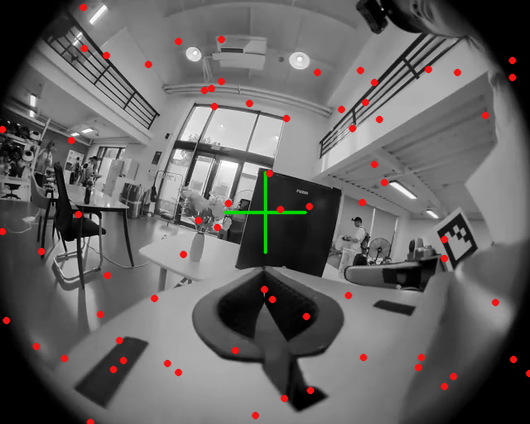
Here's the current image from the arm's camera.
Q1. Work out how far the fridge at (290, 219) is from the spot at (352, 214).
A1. Around 4.22m, point to point.

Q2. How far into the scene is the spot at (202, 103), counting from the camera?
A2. 3.74m or so.

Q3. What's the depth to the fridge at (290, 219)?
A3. It's about 0.52m away.

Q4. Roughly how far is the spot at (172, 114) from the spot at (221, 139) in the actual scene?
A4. Estimated: 2.21m.

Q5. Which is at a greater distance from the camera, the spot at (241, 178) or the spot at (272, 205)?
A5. The spot at (241, 178) lies farther out.

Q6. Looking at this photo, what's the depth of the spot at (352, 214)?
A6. The spot at (352, 214) sits about 3.64m away.

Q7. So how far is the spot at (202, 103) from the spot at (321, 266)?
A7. Approximately 5.98m.

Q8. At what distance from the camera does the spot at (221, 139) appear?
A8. Looks like 3.79m.

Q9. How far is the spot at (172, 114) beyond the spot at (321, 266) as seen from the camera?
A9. By about 2.77m.

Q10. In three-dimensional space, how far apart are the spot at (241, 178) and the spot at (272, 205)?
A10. Roughly 3.45m.

